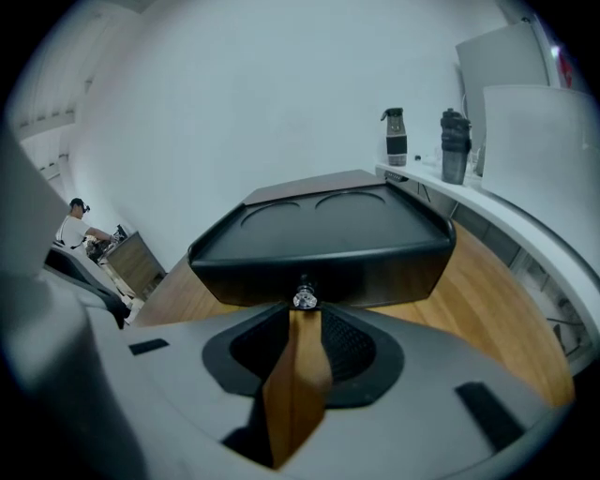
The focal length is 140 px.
Query: depth check: the spot at pixel [420, 279] beyond the spot at pixel [172, 239]?
Result: No
Query: Guess how far the spot at pixel [307, 305] is from the lens. In m, please. A rough figure will do. Digits only.
Result: 0.11
Query: Okay, how far behind the spot at pixel [330, 262] does the spot at pixel [379, 165] sit, in m? A rough figure will do. Digits only.
Result: 0.52
Query: Need depth of the spot at pixel [419, 249] from the camera. In m, please. A rough figure will do. Digits only.
Result: 0.08
Query: The spot at pixel [288, 232]: less than 0.29m from camera?
Result: Yes
Query: If you measured straight from the spot at pixel [419, 249] to the spot at pixel [172, 239] with a ruler, what would you get, in m? A rough figure will do. Digits only.
Result: 1.59
Query: Tell me how far it is between the spot at pixel [330, 262] and the spot at pixel [288, 232]. In m, please. A rough figure will do. Digits only.
Result: 0.05
